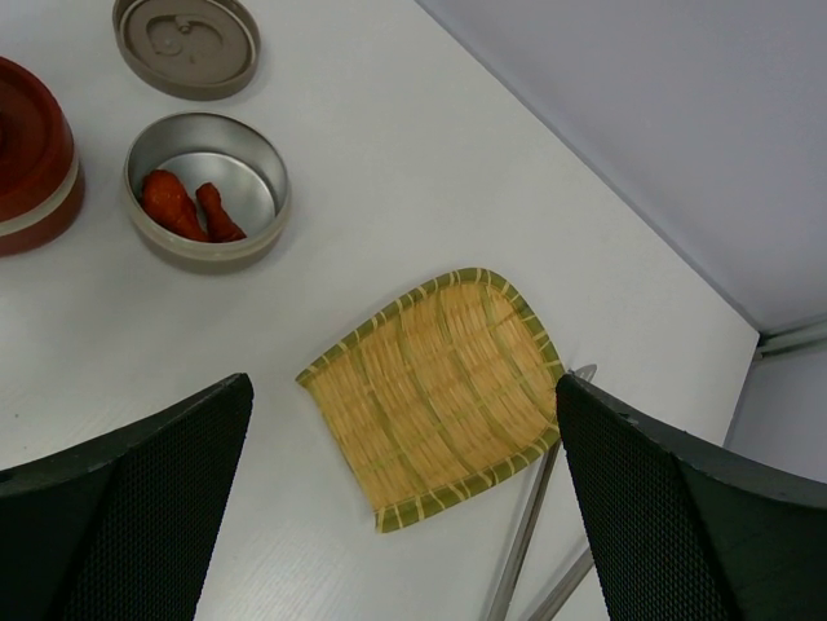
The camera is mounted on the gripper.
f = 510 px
* **fingertip plane to the red round container located at (41, 175) (cm):** 18
* **the steel bowl located at (204, 148) horizontal side vs hand:** left
* **remaining stroke from the fingertips to the grey-brown lid located at (194, 48) (cm):** 38
* **lateral gap from the jaws to the grey-brown lid located at (194, 48) (cm; use signs: + is left):** 19
* **TCP advance needed to reach the steel bowl located at (204, 148) (cm):** 28
